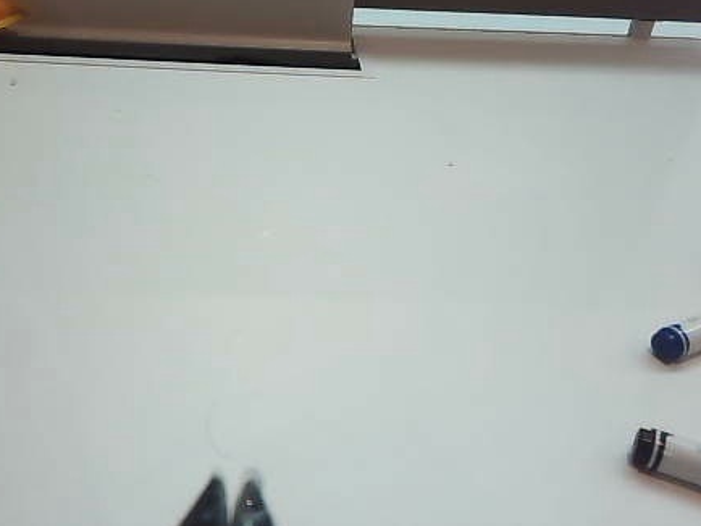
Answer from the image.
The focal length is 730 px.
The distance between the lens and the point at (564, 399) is 331 millimetres.
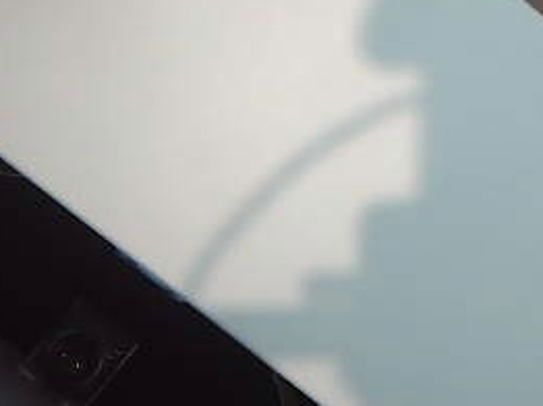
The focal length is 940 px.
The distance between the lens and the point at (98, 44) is 291 millimetres.
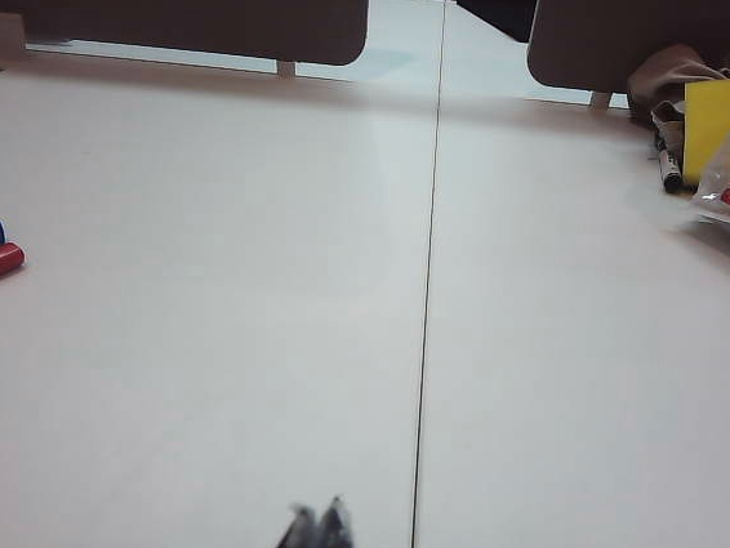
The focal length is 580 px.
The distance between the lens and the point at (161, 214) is 441 millimetres.
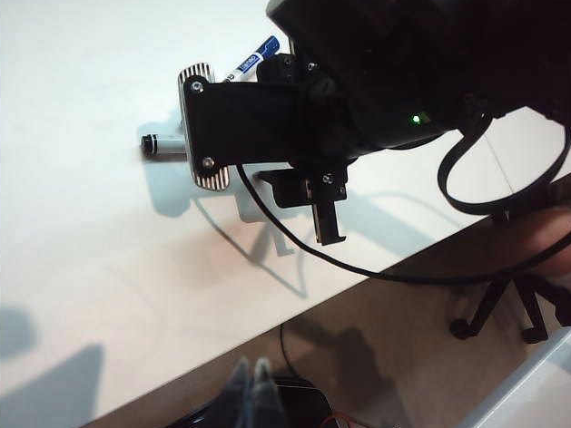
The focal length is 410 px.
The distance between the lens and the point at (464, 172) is 523 millimetres.
